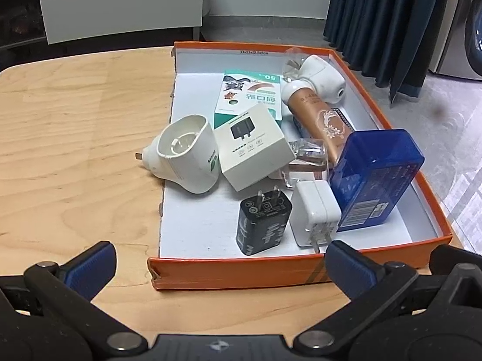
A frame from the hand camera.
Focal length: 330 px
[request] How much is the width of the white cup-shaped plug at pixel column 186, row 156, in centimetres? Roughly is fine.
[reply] Something like 6 cm.
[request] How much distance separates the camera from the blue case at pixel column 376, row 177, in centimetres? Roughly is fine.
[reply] It's about 21 cm away.
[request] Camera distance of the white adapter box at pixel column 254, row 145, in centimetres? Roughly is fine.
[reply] 26 cm.
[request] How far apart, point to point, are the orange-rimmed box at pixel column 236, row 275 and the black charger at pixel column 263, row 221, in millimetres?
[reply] Roughly 41 mm.
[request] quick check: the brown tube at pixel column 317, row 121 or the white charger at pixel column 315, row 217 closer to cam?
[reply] The white charger is nearer the lens.
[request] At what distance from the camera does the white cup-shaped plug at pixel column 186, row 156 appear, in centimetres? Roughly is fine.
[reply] Approximately 24 cm.
